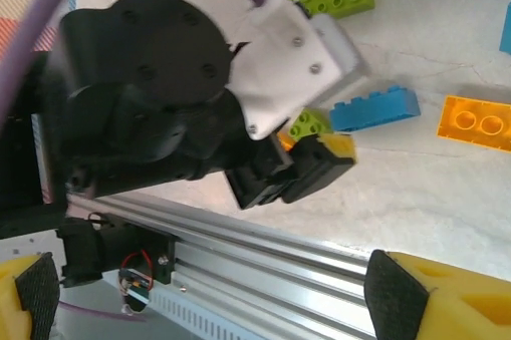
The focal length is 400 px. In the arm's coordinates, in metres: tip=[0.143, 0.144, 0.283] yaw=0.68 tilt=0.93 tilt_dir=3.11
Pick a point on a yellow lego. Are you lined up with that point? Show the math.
Yellow lego: at (480, 122)
Going straight down, the gripper lands at: (483, 193)
Error right in the image ≈ 0.006 m
Error up in the image ≈ 0.050 m
Image right, in the arm's axes = (cos(yaw), sin(yaw)) = (cos(0.68), sin(0.68)) = (0.778, 0.629)
Image up, in the arm's axes = (-sin(yaw), cos(yaw)) = (-0.629, 0.778)
Move = error right × image right + error up × image up = 0.006 × (0.778, 0.629) + 0.050 × (-0.629, 0.778) = (-0.027, 0.043) m
Target = tip + move = (0.143, 0.144) + (-0.027, 0.043) = (0.116, 0.187) m
Length of the move = √((-0.027)² + 0.043²) = 0.051 m
Lined up (within 0.02 m)? 0.051 ≥ 0.02, so no
